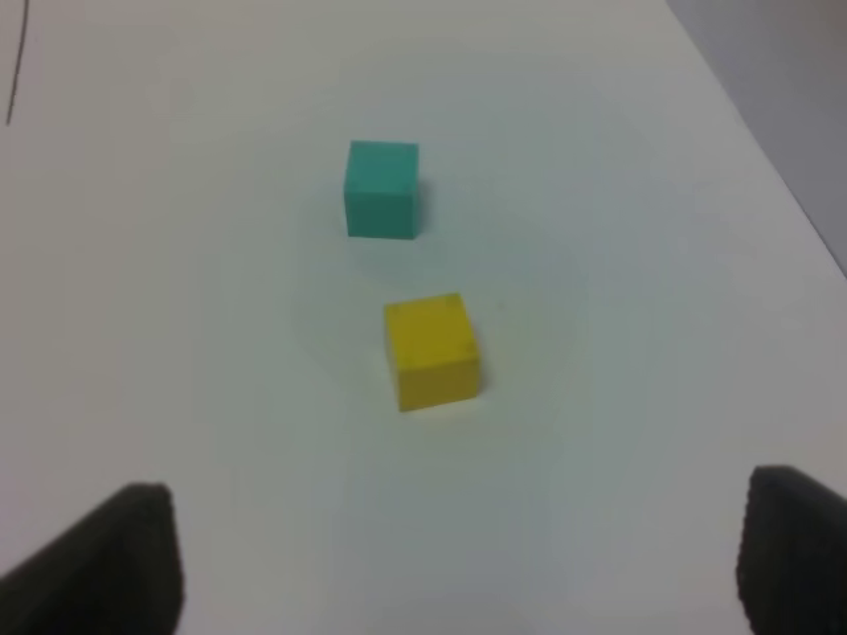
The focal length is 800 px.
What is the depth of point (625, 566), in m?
0.37
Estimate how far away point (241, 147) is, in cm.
54.8
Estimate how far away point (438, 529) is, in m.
0.38
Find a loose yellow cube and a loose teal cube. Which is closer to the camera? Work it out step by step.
Loose yellow cube: at (433, 349), depth: about 39.6 cm
Loose teal cube: at (381, 189), depth: about 47.0 cm
Comparison: 39.6 < 47.0
Answer: loose yellow cube
